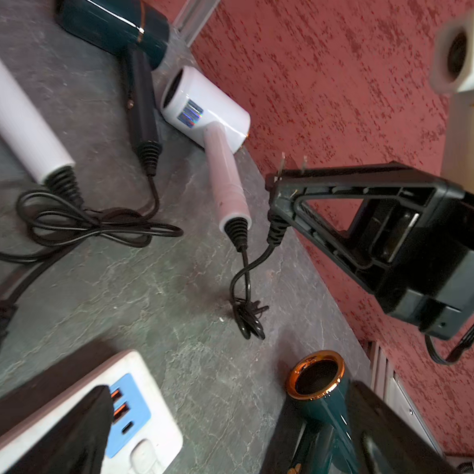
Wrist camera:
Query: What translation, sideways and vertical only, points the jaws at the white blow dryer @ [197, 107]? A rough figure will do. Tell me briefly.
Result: That's 0.04 m left and 0.07 m up.
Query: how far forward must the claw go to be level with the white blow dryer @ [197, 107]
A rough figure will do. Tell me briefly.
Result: 0.32 m.
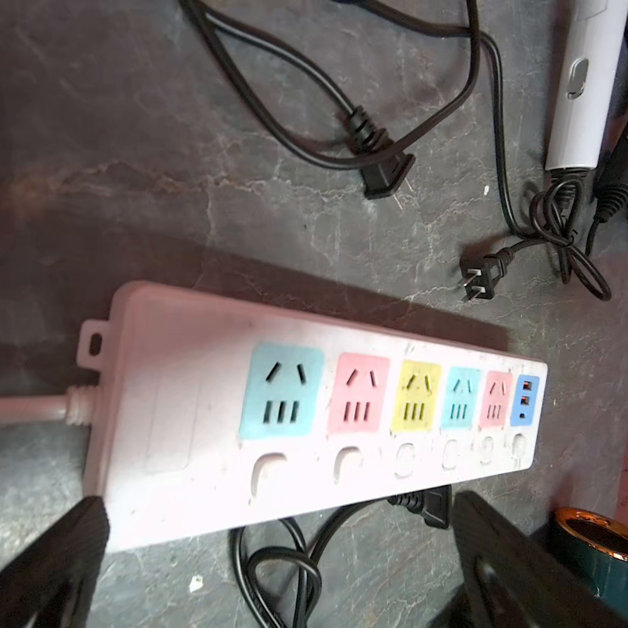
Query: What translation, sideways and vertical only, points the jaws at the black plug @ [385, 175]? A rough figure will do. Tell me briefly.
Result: That's 0.05 m right and 0.07 m up.
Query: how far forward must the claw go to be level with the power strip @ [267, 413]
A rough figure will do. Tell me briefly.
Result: 0.04 m.
